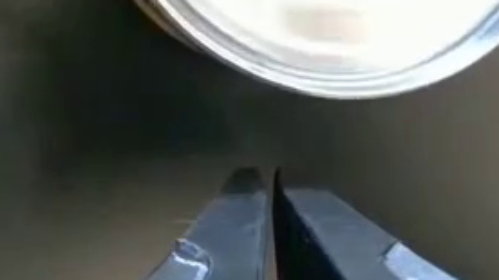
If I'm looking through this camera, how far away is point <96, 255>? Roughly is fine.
13 centimeters
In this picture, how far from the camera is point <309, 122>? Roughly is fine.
13 centimeters
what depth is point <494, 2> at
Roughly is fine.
12 centimeters
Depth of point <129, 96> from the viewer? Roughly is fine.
12 centimeters
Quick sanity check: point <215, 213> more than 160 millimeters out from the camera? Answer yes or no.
no
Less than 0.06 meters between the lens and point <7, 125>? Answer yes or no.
no
